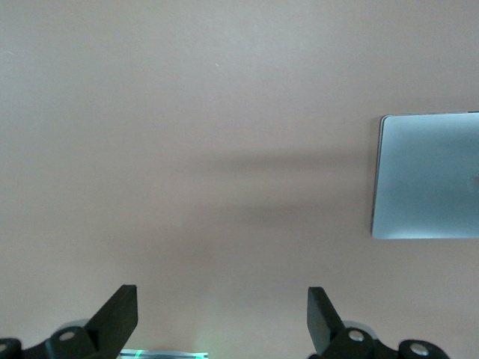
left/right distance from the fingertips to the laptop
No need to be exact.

Right: 31 centimeters

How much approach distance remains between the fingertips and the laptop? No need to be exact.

About 31 centimeters

